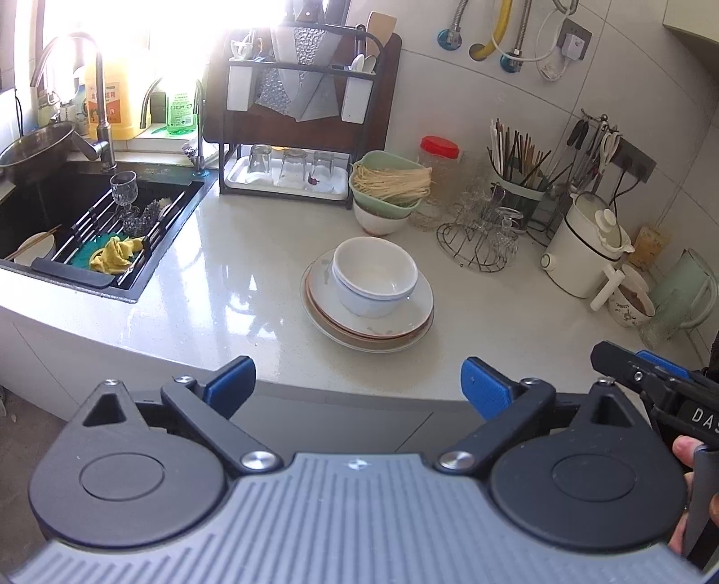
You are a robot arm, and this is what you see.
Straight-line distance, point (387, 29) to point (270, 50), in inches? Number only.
8.7
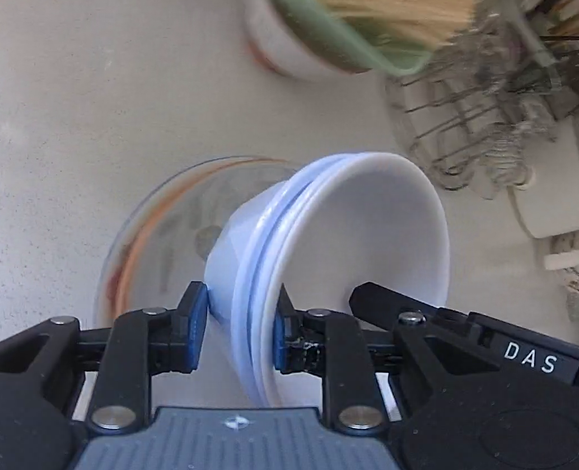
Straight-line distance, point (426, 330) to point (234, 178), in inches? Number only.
6.0
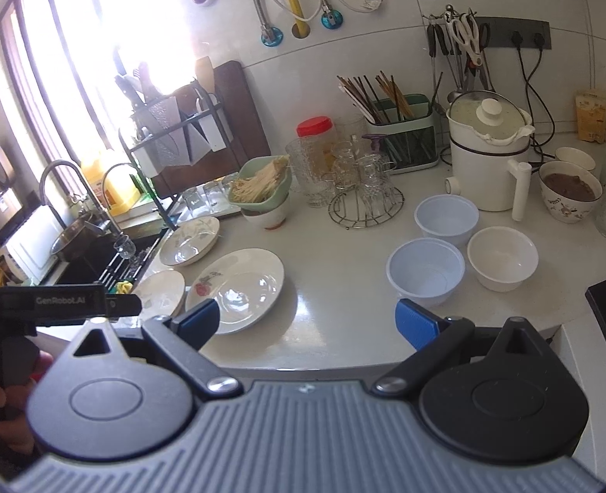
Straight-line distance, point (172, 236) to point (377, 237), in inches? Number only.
21.2
